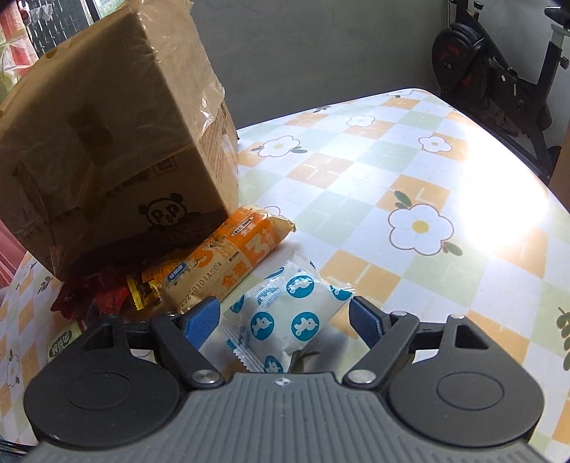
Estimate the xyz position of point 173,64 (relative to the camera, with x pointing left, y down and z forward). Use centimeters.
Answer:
(7.9, -12.4, 15.2)

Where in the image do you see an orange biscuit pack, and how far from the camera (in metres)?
(232, 255), 0.195 metres

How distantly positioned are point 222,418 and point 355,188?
237 millimetres

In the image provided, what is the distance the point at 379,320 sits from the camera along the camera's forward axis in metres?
0.10

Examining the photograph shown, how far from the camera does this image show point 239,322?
0.15 metres

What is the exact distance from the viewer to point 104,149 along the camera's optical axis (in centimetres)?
16.3

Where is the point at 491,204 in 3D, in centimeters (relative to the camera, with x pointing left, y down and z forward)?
(-19.3, -2.9, 18.8)

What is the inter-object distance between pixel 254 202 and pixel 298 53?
131.9 cm

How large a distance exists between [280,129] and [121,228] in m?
0.27

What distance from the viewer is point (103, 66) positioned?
0.387 feet

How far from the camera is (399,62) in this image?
4.154 feet

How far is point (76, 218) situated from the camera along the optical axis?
0.20 m

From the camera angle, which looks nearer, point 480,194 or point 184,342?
point 184,342

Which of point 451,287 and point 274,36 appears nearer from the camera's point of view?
point 451,287

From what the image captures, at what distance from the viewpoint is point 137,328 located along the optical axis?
0.270ft

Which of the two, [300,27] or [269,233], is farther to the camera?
[300,27]

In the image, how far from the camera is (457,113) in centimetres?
31.7

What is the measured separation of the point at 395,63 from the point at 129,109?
1.68 m

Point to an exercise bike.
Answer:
[498,71]
